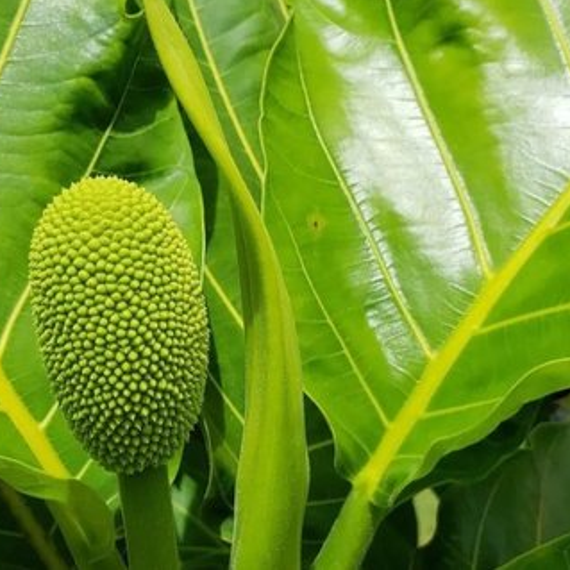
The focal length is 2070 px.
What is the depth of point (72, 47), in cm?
74.3
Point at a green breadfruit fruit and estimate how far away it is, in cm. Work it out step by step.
Location: (120, 320)
Endpoints: (92, 177), (145, 467)
Size in the image = √((145 − 92)² + (467 − 177)²) = 295 px
Actual size ≈ 9.0 cm
Distance from the camera = focal length × actual size / size in the image = 2070 × 9.0 / 295 = 63.2 cm
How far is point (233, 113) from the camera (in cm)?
78.9
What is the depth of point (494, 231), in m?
0.736
